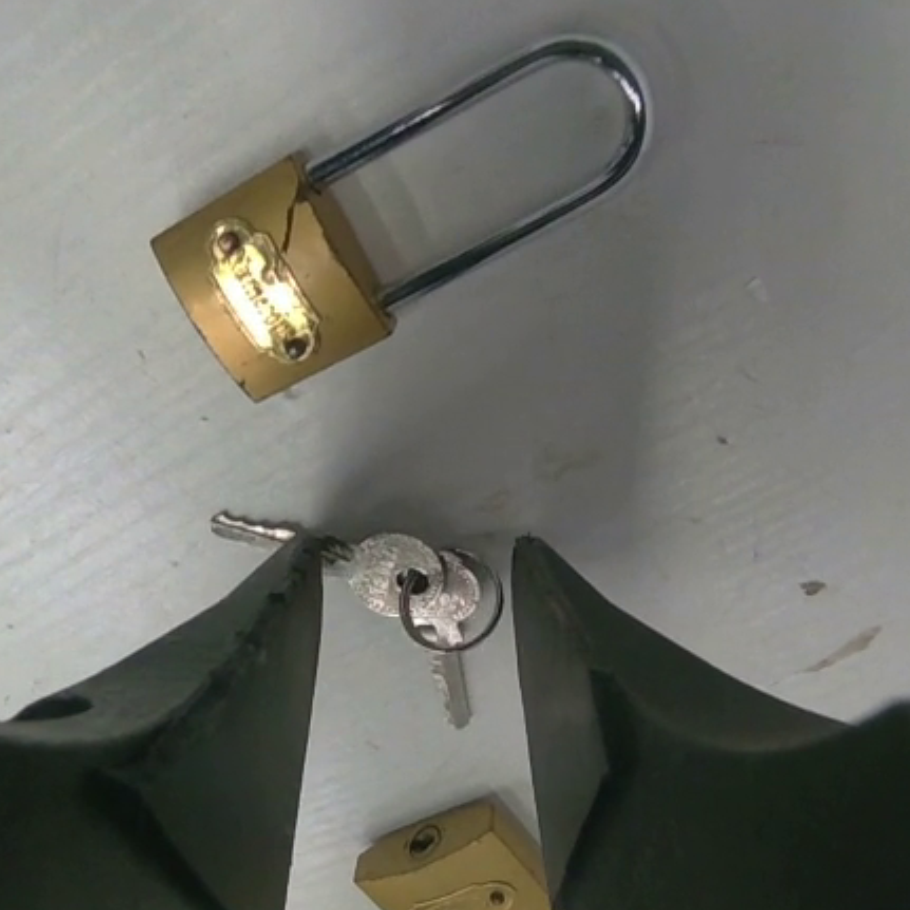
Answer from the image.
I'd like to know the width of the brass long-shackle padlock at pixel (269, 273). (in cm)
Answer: 2.4
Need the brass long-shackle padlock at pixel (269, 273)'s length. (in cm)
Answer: 7.3
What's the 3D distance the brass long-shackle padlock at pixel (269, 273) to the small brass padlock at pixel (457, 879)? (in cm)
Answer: 13.3
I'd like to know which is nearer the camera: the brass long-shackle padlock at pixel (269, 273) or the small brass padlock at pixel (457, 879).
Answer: brass long-shackle padlock
